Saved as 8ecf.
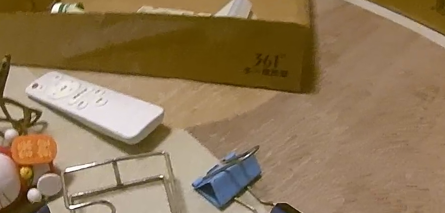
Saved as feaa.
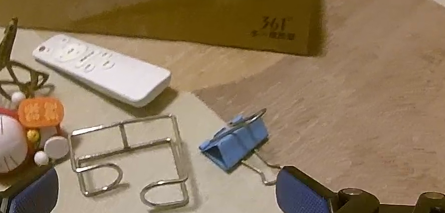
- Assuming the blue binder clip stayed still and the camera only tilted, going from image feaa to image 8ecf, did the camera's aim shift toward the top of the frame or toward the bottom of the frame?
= toward the top of the frame
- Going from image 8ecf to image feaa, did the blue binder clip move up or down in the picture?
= up
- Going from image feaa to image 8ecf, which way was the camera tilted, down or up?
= up
